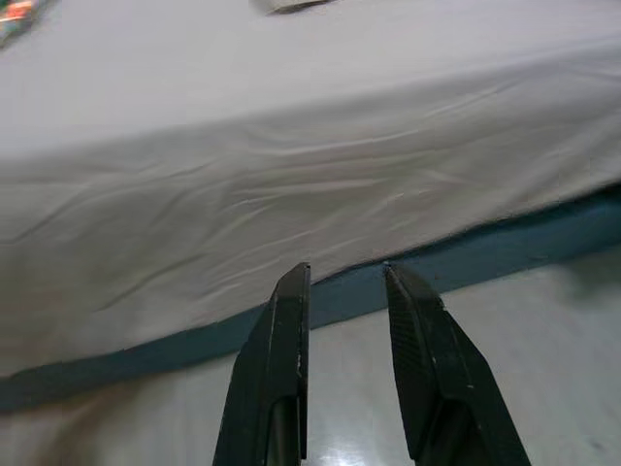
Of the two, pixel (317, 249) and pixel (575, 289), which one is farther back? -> Pixel (575, 289) is farther.
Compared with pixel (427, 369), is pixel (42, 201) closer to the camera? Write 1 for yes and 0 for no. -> 0
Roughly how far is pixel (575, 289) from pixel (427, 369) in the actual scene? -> About 0.861 metres, straight-line.
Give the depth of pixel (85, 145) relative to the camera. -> The camera is 0.265 metres from pixel (85, 145).
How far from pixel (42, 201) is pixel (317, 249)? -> Estimated: 0.239 metres.
